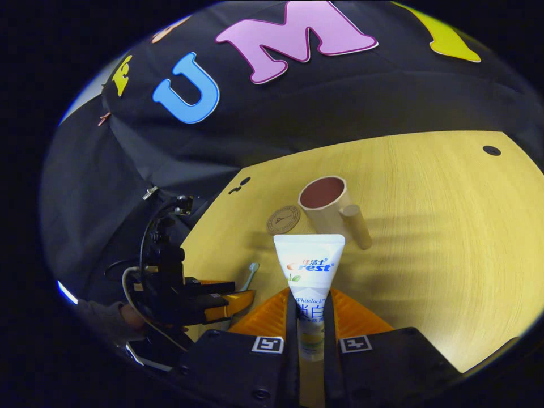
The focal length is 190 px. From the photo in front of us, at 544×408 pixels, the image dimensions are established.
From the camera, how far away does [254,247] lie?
407mm

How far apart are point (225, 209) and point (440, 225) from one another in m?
0.647

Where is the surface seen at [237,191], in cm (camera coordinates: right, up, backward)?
(-14.6, 6.0, -74.7)

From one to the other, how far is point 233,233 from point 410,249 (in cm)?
43.8

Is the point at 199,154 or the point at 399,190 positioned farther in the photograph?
the point at 199,154

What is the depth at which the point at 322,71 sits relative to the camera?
1.109 ft

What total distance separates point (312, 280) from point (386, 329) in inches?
2.31

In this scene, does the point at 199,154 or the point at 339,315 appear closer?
the point at 339,315

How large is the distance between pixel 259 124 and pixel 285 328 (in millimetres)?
635

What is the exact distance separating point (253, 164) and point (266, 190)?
0.286m

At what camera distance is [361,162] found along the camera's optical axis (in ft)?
1.400

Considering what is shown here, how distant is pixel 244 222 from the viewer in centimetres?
52.2

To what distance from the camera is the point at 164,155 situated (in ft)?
2.868

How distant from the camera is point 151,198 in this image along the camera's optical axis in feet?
2.775

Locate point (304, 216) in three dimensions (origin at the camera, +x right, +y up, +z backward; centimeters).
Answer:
(7.1, -3.2, -39.2)

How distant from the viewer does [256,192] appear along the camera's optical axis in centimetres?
63.2

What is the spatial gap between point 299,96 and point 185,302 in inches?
22.78

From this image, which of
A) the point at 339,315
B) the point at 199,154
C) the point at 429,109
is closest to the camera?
the point at 339,315

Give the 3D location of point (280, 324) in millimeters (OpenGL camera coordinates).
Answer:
(1, -79, -85)

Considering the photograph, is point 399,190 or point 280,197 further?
point 280,197

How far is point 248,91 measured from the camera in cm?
46.1

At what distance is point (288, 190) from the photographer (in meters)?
0.517

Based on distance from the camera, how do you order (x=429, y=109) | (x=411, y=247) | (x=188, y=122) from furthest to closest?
(x=188, y=122) > (x=429, y=109) > (x=411, y=247)
